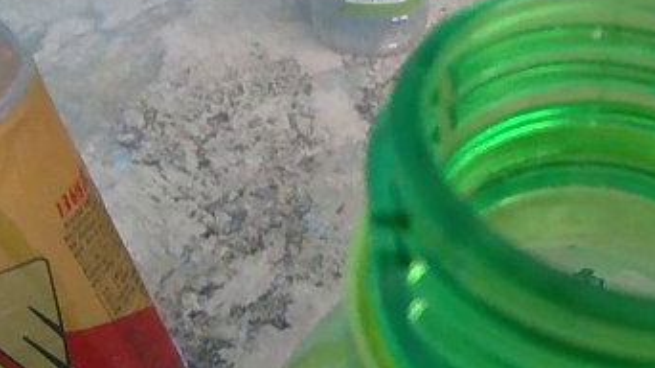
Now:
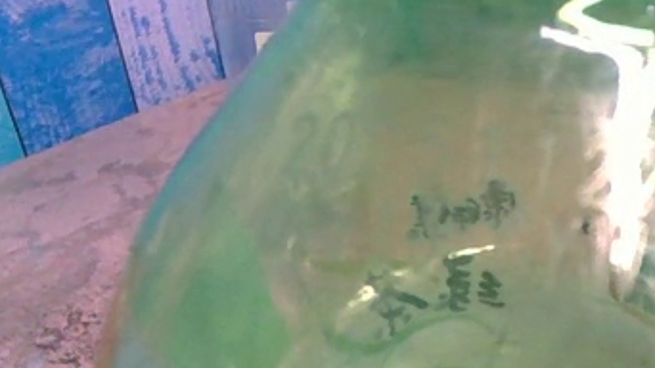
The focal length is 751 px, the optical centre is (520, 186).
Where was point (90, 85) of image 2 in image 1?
out of view
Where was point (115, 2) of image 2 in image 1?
out of view
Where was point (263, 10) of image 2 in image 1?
out of view
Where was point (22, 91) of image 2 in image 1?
out of view
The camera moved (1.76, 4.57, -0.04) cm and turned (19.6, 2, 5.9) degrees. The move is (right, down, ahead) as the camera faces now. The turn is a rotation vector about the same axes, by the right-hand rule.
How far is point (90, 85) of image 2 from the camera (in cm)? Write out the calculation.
In image 1: out of view, so can't triangulate
Depth ≈ 56.5 cm
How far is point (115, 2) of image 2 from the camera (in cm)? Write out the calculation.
In image 1: out of view, so can't triangulate
Depth ≈ 57.3 cm
